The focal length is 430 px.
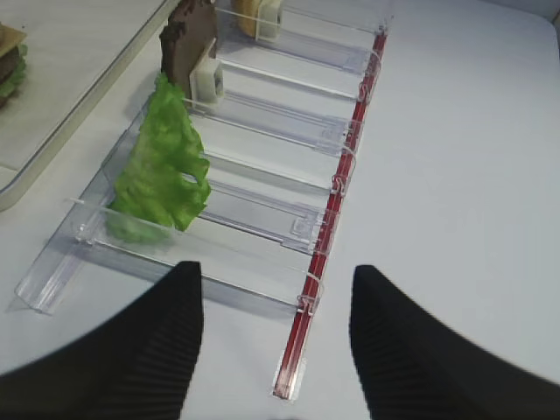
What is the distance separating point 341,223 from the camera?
13.29 inches

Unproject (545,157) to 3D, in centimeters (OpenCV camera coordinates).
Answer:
(24.3, -3.6, 39.8)

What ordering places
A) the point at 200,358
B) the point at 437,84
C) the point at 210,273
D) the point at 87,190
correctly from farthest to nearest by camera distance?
1. the point at 437,84
2. the point at 87,190
3. the point at 210,273
4. the point at 200,358

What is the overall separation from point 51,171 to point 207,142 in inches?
4.93

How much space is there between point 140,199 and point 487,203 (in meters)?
0.278

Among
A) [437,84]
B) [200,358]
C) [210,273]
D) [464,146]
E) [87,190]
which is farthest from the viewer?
[437,84]

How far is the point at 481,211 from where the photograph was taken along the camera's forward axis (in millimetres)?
356

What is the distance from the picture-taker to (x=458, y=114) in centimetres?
42.1

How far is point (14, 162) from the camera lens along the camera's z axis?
33.8 cm

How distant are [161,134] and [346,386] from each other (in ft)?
0.645

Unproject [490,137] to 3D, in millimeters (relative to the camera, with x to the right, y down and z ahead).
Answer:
(196, -56, 406)

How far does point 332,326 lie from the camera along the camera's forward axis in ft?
0.952

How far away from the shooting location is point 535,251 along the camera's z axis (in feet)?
1.112

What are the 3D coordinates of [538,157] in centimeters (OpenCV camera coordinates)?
(23.6, -3.7, 39.8)

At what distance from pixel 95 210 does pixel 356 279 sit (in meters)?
0.261

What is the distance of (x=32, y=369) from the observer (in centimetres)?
6.5

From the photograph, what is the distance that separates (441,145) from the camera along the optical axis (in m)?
0.395

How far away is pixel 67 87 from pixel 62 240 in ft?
0.520

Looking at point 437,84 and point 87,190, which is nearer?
point 87,190

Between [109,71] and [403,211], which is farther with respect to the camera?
[109,71]

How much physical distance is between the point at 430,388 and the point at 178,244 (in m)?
0.268

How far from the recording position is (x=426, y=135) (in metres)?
0.401
